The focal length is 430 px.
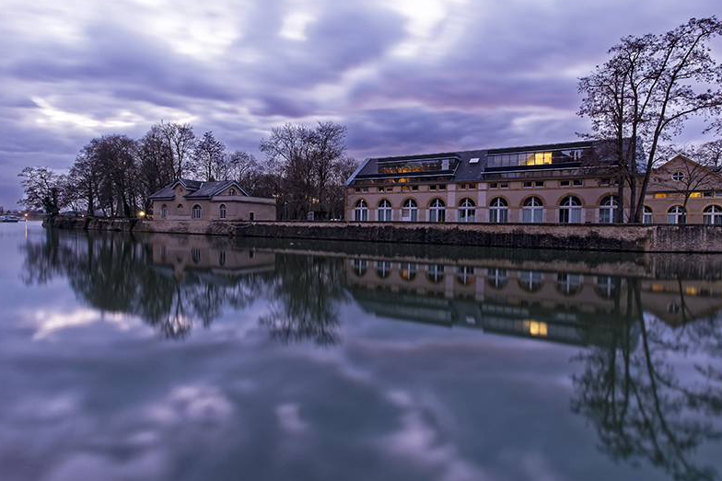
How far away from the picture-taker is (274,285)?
44.1ft

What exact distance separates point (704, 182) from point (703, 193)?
1155 millimetres

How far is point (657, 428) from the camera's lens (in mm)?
4354

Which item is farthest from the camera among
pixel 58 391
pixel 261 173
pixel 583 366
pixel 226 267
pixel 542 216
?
pixel 261 173

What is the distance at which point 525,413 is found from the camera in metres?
4.57

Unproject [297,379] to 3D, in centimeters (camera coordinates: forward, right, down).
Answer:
(550, -80, 178)

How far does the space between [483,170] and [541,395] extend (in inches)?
1537

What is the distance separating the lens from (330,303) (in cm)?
1052

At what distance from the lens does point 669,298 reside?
37.3 feet

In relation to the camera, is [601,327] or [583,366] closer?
[583,366]

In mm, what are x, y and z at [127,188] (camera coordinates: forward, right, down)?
(56061, -30413, -6842)

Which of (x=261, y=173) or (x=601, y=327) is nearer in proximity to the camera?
(x=601, y=327)

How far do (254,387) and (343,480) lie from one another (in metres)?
2.16

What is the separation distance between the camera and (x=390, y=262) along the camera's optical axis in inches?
806

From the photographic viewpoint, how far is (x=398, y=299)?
11.2 m

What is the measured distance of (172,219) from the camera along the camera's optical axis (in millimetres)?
50307

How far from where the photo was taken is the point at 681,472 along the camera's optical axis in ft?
11.9

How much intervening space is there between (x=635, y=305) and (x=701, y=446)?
23.4ft

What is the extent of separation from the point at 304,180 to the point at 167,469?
4372cm

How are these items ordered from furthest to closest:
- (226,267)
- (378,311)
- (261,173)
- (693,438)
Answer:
(261,173)
(226,267)
(378,311)
(693,438)

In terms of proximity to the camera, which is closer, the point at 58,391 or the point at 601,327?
the point at 58,391

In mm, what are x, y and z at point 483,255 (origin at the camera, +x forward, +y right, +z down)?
(24617, 7096, 851)

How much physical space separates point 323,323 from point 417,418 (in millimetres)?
4408
